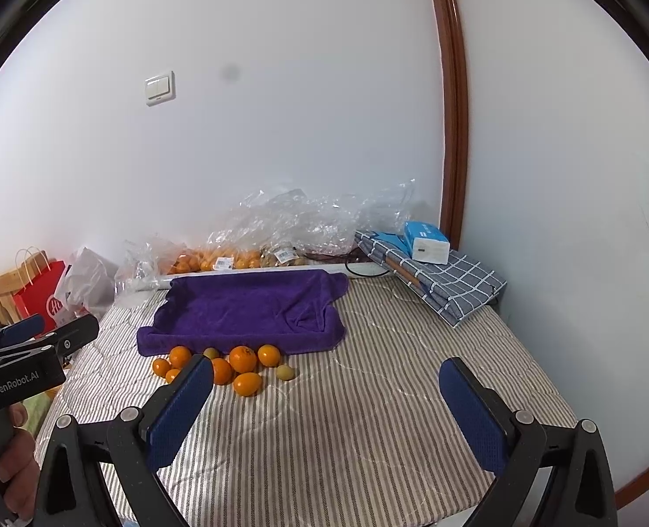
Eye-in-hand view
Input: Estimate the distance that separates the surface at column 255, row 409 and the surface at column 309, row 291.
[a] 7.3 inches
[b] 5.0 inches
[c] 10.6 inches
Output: c
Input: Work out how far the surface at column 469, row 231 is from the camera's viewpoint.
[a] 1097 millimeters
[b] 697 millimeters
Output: b
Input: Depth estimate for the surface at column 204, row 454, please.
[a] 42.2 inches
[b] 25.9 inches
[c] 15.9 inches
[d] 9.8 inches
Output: d
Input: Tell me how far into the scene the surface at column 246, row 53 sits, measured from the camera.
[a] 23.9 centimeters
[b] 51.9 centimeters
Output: b
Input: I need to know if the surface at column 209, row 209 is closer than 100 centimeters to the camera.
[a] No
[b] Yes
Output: b
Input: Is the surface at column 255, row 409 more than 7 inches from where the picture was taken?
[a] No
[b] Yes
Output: b
